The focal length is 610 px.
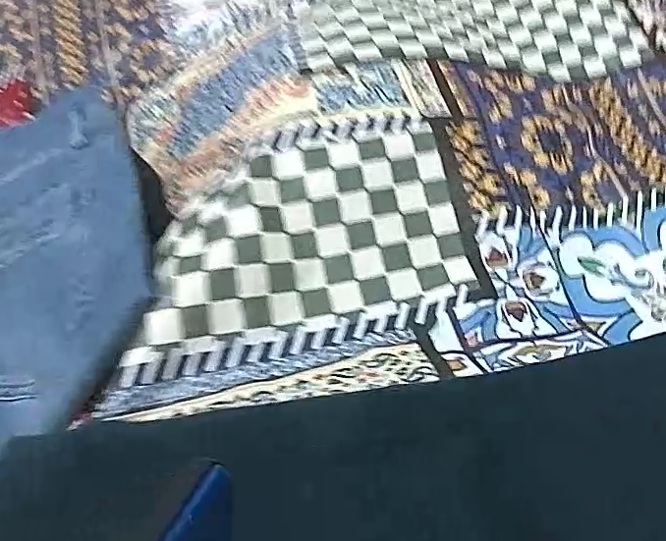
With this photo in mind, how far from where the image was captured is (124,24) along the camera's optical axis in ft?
1.742

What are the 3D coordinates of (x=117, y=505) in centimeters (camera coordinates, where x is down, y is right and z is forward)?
(8.5, -8.5, 20.5)

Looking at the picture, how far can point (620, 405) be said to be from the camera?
0.199 m

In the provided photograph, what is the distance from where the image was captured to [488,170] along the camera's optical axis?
316 millimetres

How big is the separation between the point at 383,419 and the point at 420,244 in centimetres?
11.7

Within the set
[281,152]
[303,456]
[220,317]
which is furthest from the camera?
[281,152]

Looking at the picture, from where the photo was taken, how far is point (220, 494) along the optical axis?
0.350 feet

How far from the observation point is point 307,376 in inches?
10.31

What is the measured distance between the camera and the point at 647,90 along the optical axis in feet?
1.254

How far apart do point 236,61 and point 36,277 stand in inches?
7.92

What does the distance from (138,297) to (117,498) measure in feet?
0.316

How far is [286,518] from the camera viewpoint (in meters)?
0.191

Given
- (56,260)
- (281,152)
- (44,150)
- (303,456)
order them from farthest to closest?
(44,150)
(56,260)
(281,152)
(303,456)

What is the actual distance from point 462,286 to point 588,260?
0.083 m

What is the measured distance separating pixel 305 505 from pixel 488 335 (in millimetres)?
125

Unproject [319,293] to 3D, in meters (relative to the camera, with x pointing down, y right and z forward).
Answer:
(0.011, -0.006, 0.291)

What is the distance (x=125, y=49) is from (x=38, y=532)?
0.451 metres

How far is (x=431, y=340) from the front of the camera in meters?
0.274

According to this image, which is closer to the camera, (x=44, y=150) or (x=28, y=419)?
(x=28, y=419)

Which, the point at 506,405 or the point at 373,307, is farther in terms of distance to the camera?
the point at 373,307

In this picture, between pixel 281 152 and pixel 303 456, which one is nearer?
pixel 303 456

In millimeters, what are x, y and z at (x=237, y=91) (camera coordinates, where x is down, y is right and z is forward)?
(-115, -66, 380)

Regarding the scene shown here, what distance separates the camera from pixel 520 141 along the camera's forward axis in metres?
0.331
